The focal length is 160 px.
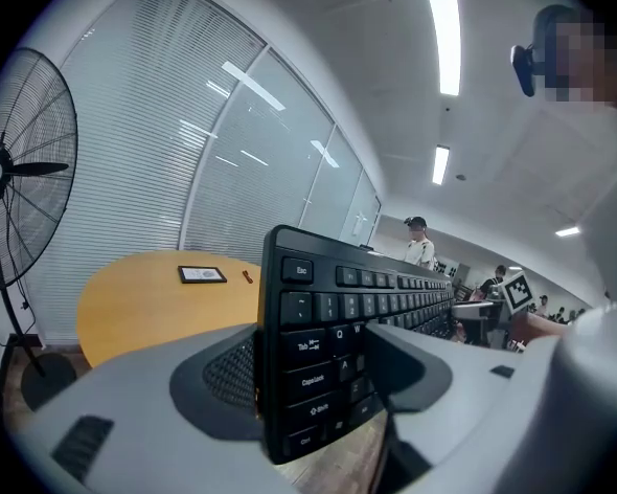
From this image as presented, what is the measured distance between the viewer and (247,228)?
1240mm

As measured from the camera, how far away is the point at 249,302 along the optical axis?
0.604 m

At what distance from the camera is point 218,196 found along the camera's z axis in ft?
3.183

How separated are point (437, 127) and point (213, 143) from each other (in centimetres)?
299.3

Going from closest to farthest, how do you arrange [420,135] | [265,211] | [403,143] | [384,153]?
[265,211] → [420,135] → [403,143] → [384,153]

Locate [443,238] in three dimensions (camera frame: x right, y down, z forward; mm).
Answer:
(3496, -243, 3320)

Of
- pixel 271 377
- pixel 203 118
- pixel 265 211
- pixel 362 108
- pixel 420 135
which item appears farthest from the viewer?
pixel 420 135

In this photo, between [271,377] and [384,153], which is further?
[384,153]

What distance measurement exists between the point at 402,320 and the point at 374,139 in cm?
321.3

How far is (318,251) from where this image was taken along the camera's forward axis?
109 millimetres

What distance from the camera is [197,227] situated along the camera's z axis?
0.928 meters

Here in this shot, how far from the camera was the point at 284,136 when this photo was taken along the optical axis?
1.177m

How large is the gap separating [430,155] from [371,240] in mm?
2471

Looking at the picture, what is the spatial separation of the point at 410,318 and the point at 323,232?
203.1cm

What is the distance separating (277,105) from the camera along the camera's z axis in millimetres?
998

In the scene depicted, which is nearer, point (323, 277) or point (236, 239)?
point (323, 277)

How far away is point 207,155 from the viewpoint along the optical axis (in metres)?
0.816

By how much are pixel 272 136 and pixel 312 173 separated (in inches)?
23.33

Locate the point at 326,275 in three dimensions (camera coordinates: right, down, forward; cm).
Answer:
(1.3, 2.0, 10.7)

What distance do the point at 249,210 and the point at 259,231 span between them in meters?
0.216

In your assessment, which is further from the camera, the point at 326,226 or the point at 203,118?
the point at 326,226

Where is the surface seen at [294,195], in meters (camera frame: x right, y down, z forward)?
(-0.140, -0.510, 1.508)

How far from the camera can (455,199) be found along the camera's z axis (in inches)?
111.80
